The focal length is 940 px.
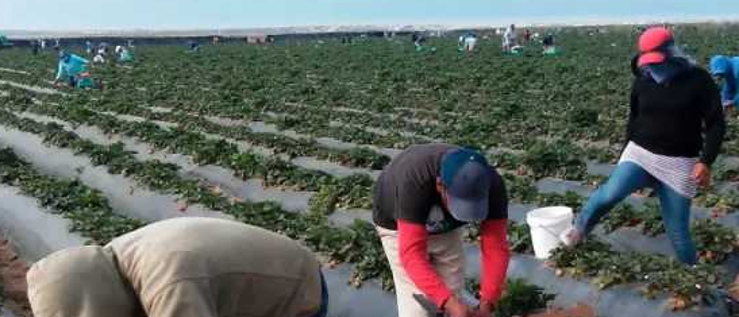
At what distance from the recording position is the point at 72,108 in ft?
68.6

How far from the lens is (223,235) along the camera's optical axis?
3383 mm

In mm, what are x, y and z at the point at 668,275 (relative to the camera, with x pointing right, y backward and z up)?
(2051, -6397, -808)

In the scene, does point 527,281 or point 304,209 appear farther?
point 304,209

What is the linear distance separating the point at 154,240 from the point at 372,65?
34.1 metres

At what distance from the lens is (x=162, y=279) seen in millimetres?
3054

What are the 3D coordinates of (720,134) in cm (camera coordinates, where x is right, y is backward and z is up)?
(252, -675, 17)

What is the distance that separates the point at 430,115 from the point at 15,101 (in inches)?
483

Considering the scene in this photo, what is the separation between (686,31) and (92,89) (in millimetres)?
51490

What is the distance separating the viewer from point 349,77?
31.4 meters

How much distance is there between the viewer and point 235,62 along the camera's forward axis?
4290 cm

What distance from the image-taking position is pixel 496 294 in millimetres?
5023

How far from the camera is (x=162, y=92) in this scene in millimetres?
26730

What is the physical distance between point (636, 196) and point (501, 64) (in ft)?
77.6

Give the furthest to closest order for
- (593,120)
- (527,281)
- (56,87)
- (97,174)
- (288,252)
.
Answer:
(56,87) → (593,120) → (97,174) → (527,281) → (288,252)

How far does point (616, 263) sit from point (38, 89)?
87.8 feet

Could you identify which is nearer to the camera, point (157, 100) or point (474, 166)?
point (474, 166)

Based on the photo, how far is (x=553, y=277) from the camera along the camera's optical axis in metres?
7.12

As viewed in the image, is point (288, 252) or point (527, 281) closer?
point (288, 252)

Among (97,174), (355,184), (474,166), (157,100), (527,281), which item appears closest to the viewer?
(474,166)

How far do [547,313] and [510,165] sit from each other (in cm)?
755

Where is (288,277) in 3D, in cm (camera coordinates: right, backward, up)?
(-31, -354, -45)

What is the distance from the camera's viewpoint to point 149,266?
3.11 meters
